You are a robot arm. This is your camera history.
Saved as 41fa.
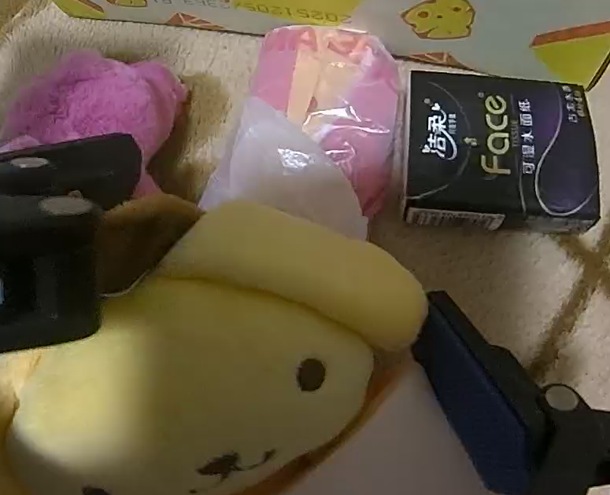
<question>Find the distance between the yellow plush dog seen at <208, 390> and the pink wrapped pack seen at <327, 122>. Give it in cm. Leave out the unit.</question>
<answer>9.3</answer>
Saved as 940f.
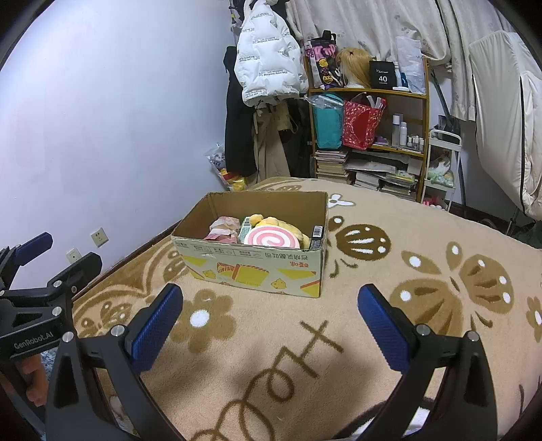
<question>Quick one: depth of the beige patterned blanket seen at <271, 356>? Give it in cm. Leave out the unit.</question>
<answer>24.4</answer>
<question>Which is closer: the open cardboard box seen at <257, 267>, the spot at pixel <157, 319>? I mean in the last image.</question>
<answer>spot at pixel <157, 319></answer>
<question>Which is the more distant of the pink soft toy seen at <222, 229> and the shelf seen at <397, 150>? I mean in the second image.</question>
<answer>shelf</answer>
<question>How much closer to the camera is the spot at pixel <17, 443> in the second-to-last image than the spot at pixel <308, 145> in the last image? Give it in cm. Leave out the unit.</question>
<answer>120.7</answer>
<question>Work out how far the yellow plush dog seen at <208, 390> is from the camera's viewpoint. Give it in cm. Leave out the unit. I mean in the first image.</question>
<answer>8.0</answer>
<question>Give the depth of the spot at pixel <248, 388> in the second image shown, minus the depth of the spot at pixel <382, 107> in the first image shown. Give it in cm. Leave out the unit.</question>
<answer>6.0</answer>
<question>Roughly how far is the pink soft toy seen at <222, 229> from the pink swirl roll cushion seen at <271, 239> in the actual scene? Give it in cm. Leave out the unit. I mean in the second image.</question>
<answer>10.3</answer>
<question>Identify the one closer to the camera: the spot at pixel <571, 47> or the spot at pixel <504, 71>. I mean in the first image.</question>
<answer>spot at pixel <571, 47></answer>
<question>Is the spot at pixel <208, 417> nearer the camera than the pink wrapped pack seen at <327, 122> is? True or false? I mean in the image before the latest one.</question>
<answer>true</answer>
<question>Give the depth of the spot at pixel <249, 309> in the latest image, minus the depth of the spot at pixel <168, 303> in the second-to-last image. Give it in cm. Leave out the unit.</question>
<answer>22.9</answer>
